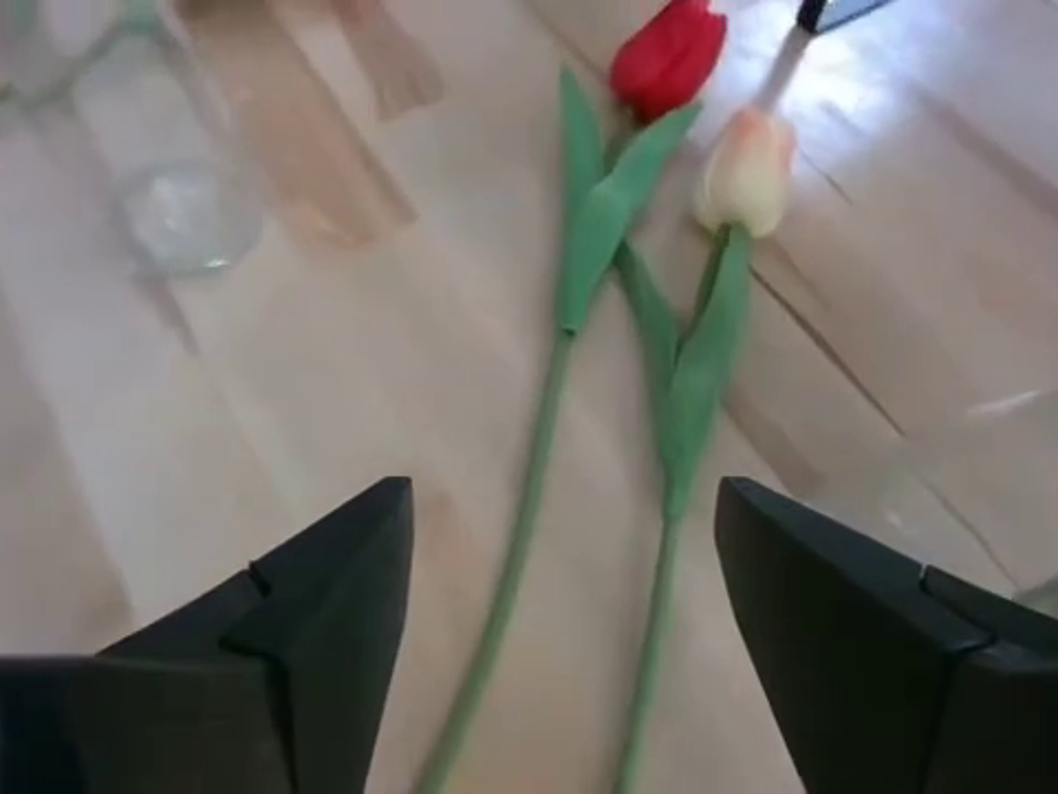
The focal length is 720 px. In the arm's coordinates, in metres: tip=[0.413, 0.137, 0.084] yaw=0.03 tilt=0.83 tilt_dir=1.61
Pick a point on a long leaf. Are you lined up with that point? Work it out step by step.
Long leaf: at (618, 197)
Where the gripper would land if lowered straight down: (557, 619)
Offset right in the picture ≈ 0.024 m
Offset up in the picture ≈ 0.134 m
Picture right, in the arm's axes = (cos(yaw), sin(yaw)) = (cos(0.03), sin(0.03)) = (1.000, 0.030)
Picture up, in the arm's axes = (-sin(yaw), cos(yaw)) = (-0.030, 1.000)
Move = offset right × picture right + offset up × picture up = 0.024 × (1.000, 0.030) + 0.134 × (-0.030, 1.000) = (0.020, 0.135) m
Goal = tip + move = (0.413, 0.137) + (0.020, 0.135) = (0.433, 0.272) m
Length of the move = √(0.020² + 0.135²) = 0.136 m
Lined up (within 0.02 m)? 0.136 ≥ 0.02, so no
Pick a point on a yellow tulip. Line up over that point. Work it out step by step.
Yellow tulip: at (746, 184)
Where the gripper would land if lowered straight down: (557, 619)
Offset right in the picture ≈ 0.065 m
Offset up in the picture ≈ 0.134 m
Picture right, in the arm's axes = (cos(yaw), sin(yaw)) = (cos(0.03), sin(0.03)) = (1.000, 0.030)
Picture up, in the arm's axes = (-sin(yaw), cos(yaw)) = (-0.030, 1.000)
Move = offset right × picture right + offset up × picture up = 0.065 × (1.000, 0.030) + 0.134 × (-0.030, 1.000) = (0.061, 0.136) m
Goal = tip + move = (0.413, 0.137) + (0.061, 0.136) = (0.474, 0.273) m
Length of the move = √(0.061² + 0.136²) = 0.149 m
Already lined up (within 0.02 m)? 0.149 ≥ 0.02, so no
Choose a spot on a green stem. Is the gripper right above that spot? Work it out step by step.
Green stem: at (441, 757)
Where the gripper would land if lowered straight down: (557, 619)
Offset right in the picture ≈ -0.029 m
Offset up in the picture ≈ -0.034 m
Picture right, in the arm's axes = (cos(yaw), sin(yaw)) = (cos(0.03), sin(0.03)) = (1.000, 0.030)
Picture up, in the arm's axes = (-sin(yaw), cos(yaw)) = (-0.030, 1.000)
Move = offset right × picture right + offset up × picture up = -0.029 × (1.000, 0.030) + (-0.034) × (-0.030, 1.000) = (-0.028, -0.035) m
Goal = tip + move = (0.413, 0.137) + (-0.028, -0.035) = (0.385, 0.102) m
Length of the move = √((-0.028)² + (-0.035)²) = 0.045 m
Lined up (within 0.02 m)? 0.045 ≥ 0.02, so no
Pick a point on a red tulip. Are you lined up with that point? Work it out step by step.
Red tulip: at (666, 58)
Where the gripper would land if lowered straight down: (557, 619)
Offset right in the picture ≈ 0.044 m
Offset up in the picture ≈ 0.189 m
Picture right, in the arm's axes = (cos(yaw), sin(yaw)) = (cos(0.03), sin(0.03)) = (1.000, 0.030)
Picture up, in the arm's axes = (-sin(yaw), cos(yaw)) = (-0.030, 1.000)
Move = offset right × picture right + offset up × picture up = 0.044 × (1.000, 0.030) + 0.189 × (-0.030, 1.000) = (0.038, 0.190) m
Goal = tip + move = (0.413, 0.137) + (0.038, 0.190) = (0.451, 0.327) m
Length of the move = √(0.038² + 0.190²) = 0.194 m
Lined up (within 0.02 m)? 0.194 ≥ 0.02, so no
